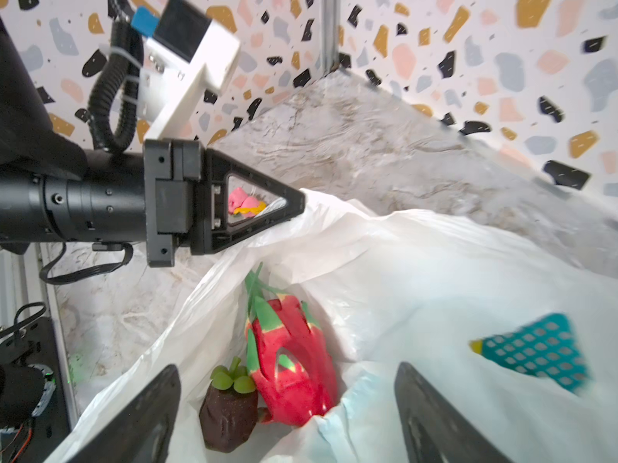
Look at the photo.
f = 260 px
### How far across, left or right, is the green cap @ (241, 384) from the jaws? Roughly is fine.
Just about 4 centimeters to the left.

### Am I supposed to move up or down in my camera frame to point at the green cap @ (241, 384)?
Down, in the image.

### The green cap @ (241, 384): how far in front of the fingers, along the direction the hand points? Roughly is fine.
It's 10 centimeters.

